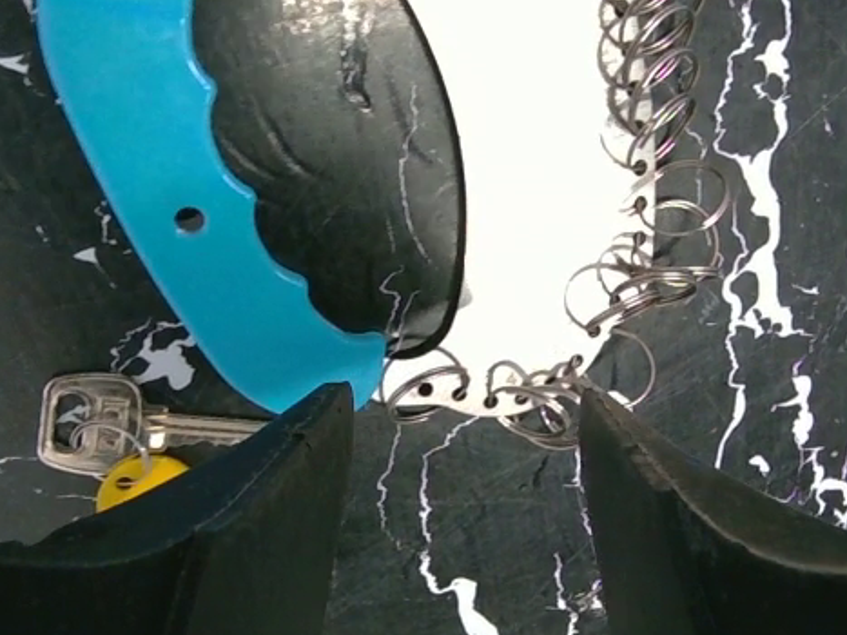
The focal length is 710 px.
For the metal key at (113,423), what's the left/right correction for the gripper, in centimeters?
8.0 cm left
